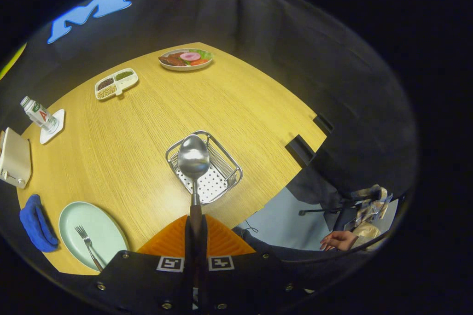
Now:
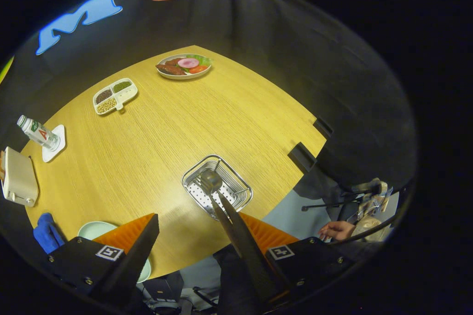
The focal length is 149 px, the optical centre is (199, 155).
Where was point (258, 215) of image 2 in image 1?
[249, 206]
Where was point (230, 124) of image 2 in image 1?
[226, 113]
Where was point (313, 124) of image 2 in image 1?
[313, 119]
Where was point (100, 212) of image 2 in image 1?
[86, 193]
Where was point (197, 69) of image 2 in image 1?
[198, 62]
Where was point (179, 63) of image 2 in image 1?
[181, 56]
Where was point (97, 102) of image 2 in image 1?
[98, 88]
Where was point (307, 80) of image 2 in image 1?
[308, 76]
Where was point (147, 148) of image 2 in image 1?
[140, 131]
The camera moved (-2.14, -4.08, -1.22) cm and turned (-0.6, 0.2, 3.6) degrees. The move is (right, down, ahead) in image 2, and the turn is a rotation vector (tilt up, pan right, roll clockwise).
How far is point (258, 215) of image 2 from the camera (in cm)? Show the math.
In image 1: (249, 206)
Lens distortion: too large to triangulate
Depth ≈ 27.4 cm
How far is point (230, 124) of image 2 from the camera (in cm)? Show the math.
In image 1: (226, 113)
Lens distortion: too large to triangulate
Depth ≈ 38.1 cm
